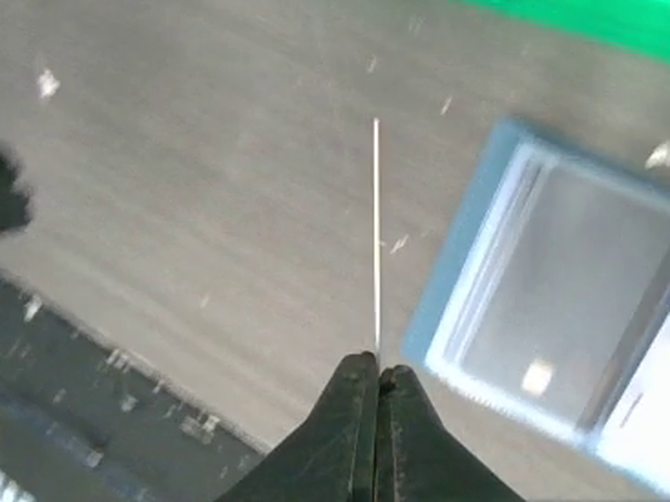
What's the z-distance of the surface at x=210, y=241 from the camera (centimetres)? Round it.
It's about 36 centimetres away.
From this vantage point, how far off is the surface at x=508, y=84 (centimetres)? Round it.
I'd say 29 centimetres.
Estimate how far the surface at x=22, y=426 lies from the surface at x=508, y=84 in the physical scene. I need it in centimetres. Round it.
Best guess: 30 centimetres.
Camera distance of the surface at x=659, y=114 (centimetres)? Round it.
The surface at x=659, y=114 sits about 27 centimetres away.
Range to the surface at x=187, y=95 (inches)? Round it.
Estimated at 14 inches.
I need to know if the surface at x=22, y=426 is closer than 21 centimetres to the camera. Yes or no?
no
